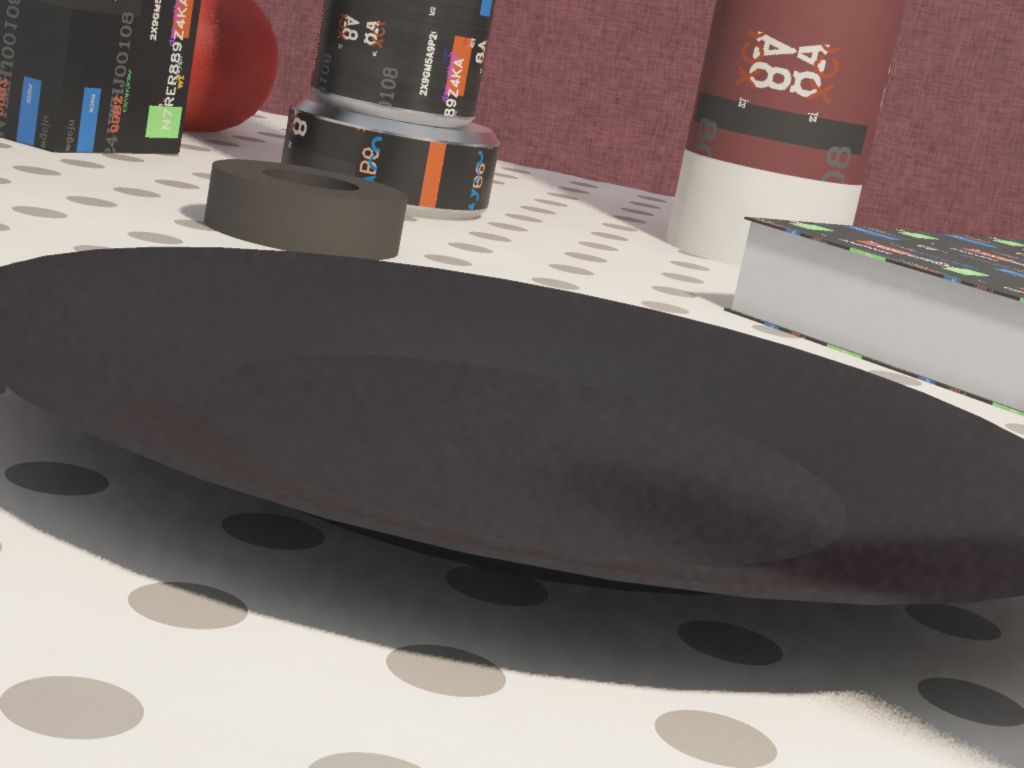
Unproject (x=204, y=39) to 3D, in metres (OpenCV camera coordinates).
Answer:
(-0.136, -0.152, 0.735)

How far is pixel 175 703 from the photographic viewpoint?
200 mm

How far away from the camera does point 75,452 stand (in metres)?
0.285

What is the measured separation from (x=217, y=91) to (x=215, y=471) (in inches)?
21.03

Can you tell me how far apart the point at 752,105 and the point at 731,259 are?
62 mm

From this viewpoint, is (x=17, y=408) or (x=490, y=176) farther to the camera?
(x=490, y=176)

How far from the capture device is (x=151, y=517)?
261mm

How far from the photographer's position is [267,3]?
3269 millimetres

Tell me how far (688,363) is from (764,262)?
157 millimetres

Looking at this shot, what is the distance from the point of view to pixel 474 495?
0.953 feet

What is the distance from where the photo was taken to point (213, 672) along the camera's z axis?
0.210m

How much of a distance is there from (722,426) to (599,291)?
0.181 metres

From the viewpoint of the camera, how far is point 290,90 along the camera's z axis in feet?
10.762

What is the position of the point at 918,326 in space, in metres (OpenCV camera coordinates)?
(0.124, -0.018, 0.508)

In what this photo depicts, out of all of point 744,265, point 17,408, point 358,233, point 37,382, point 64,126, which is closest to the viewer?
point 37,382

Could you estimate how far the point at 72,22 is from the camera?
61.4cm

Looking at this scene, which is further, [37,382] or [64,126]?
[64,126]
